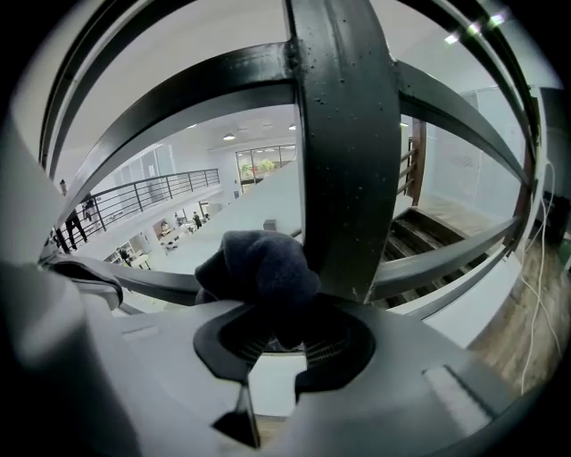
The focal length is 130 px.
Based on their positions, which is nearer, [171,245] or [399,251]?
[399,251]

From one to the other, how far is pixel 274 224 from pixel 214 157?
313.51 inches

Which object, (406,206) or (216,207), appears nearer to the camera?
(406,206)

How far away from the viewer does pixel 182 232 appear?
465.6 cm

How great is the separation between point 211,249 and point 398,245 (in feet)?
8.489

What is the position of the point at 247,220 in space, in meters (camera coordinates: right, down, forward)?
(-0.508, -0.040, 1.712)

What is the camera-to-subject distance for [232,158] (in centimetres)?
726.9

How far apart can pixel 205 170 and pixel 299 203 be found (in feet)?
22.575

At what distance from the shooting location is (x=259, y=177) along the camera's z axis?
7.944m

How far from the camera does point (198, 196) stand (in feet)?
17.483

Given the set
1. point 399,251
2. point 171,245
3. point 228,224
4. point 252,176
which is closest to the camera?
point 399,251

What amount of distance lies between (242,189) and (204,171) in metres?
2.567

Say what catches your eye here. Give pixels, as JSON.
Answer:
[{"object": "upright post", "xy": [339, 153]}, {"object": "balcony railing", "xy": [153, 192]}, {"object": "dark cloth", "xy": [260, 263]}]

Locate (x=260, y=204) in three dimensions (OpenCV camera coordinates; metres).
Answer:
(-0.312, -0.234, 1.613)

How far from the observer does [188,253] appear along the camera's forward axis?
206.9cm

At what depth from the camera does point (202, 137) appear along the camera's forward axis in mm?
5442

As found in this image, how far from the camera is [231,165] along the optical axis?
741.4 centimetres

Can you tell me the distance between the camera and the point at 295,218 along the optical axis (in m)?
1.653
